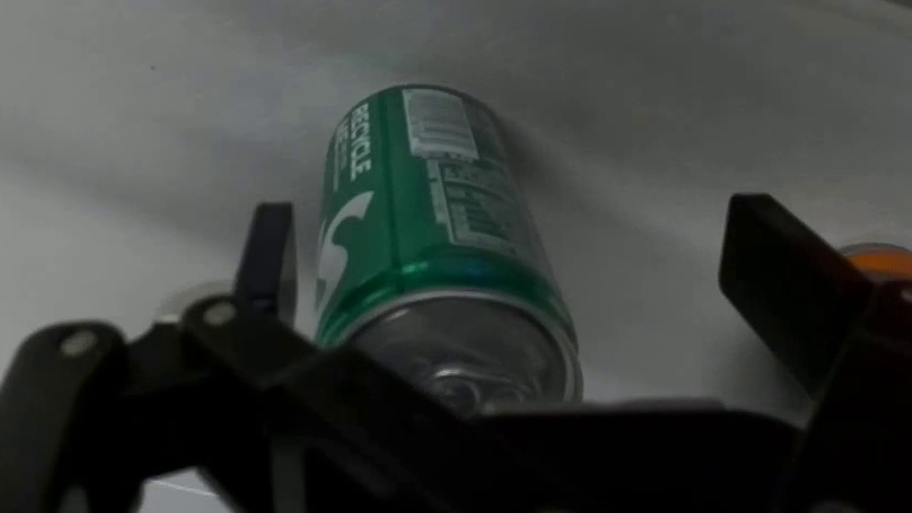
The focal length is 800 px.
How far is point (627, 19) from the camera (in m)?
0.234
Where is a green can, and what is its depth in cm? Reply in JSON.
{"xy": [436, 293], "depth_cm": 15.4}
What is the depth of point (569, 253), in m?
0.272
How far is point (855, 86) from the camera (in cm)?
24.3
